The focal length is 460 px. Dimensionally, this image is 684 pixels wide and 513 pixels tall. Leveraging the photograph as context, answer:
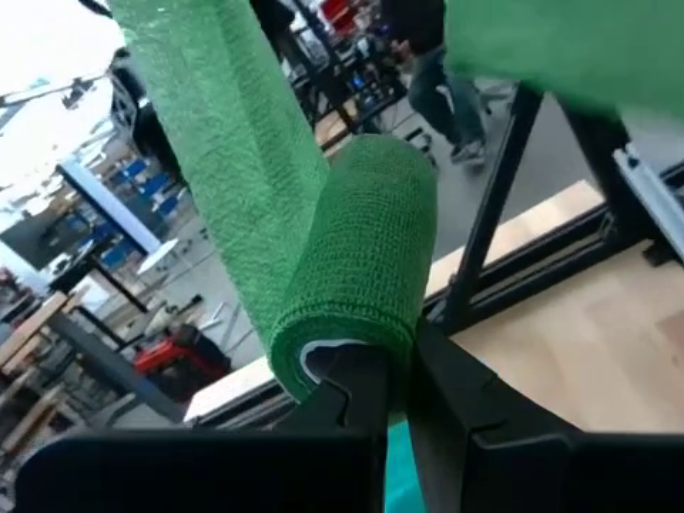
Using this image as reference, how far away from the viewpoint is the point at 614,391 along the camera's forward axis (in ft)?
1.25

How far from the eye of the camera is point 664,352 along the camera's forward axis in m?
0.38

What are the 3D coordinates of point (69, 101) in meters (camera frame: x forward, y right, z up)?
(4.681, -2.735, 1.551)

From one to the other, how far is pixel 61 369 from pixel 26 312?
793mm

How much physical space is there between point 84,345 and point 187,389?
822mm

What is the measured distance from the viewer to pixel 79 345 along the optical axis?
2.22m

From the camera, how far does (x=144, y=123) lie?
43.4 centimetres

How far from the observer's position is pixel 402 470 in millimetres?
448

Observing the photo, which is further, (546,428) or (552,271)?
(552,271)

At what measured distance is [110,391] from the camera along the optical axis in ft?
9.06

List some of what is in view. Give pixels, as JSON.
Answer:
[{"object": "partly wound green cylinder", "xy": [355, 257]}]

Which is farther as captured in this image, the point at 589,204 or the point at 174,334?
the point at 174,334

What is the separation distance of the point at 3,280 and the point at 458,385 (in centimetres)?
478.7

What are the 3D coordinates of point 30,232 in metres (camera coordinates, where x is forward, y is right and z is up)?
(3.992, -2.662, 0.200)

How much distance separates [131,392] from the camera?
2356 mm

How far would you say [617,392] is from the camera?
1.249 ft

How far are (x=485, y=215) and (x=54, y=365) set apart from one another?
282.6cm

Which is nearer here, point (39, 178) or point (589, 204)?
point (589, 204)
